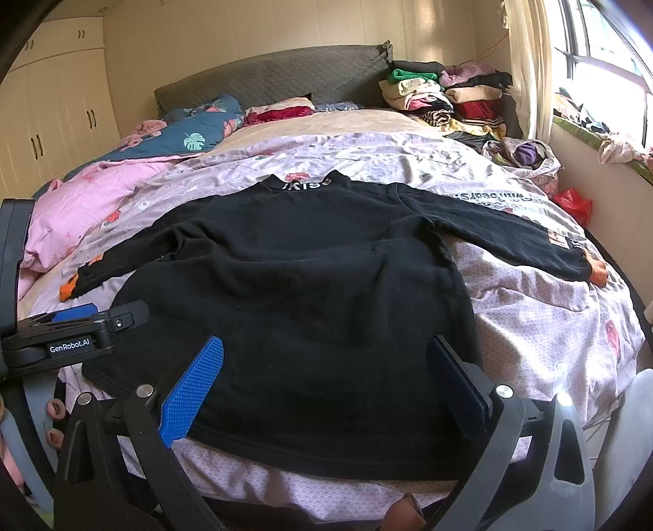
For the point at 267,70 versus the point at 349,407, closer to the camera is the point at 349,407.
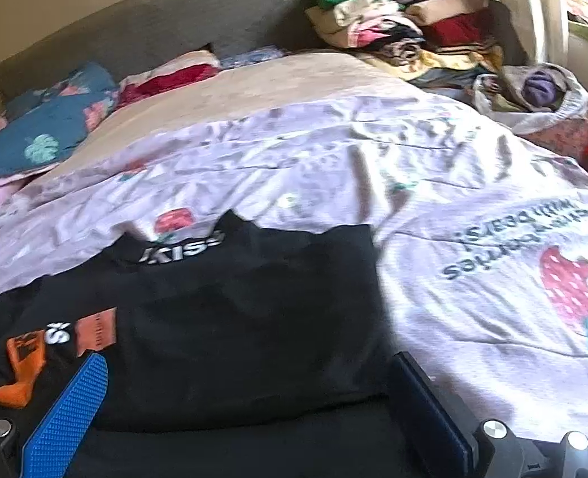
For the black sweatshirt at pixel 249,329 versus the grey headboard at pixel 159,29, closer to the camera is the black sweatshirt.
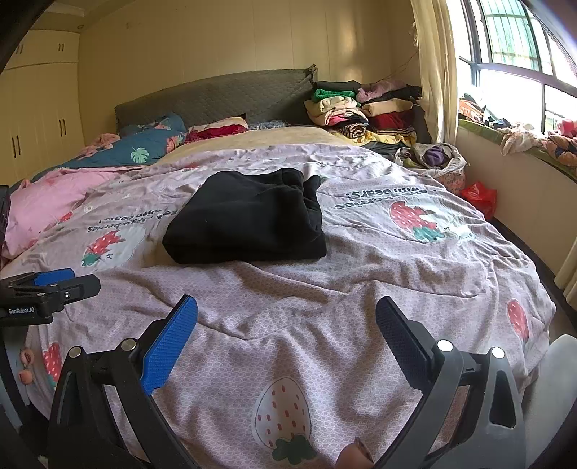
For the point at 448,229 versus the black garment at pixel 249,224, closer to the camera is the black garment at pixel 249,224.
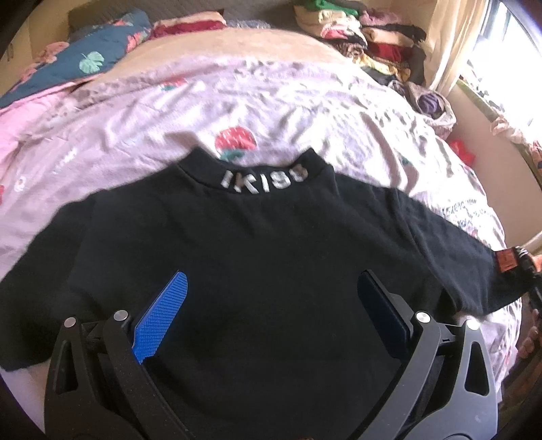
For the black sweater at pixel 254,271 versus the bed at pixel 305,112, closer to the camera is the black sweater.
